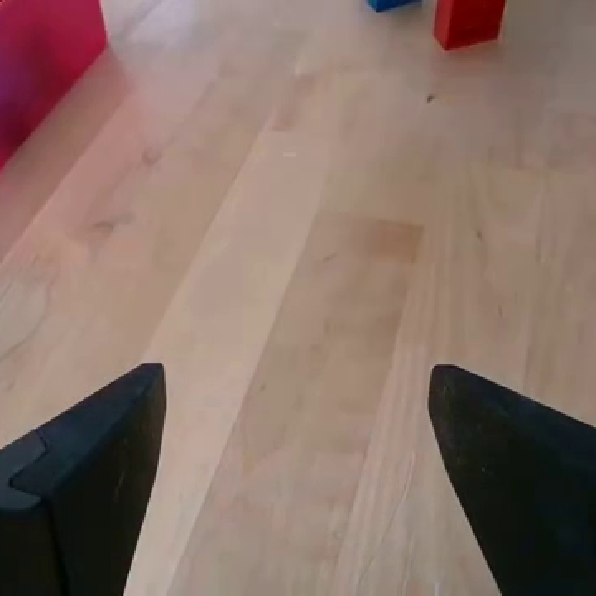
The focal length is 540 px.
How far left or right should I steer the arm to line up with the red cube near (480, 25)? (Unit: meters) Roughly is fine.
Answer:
It comes to 0.12 meters right.
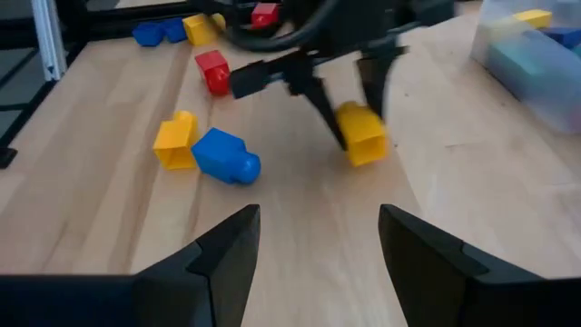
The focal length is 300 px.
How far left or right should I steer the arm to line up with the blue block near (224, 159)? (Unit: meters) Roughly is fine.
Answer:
It comes to 0.07 meters left.
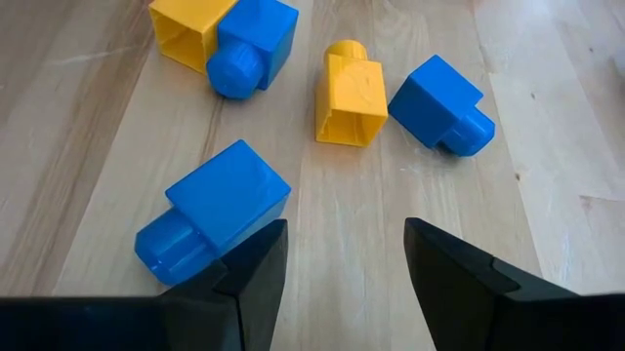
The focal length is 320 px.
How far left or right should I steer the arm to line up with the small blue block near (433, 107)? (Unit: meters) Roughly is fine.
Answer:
It comes to 0.06 meters right.
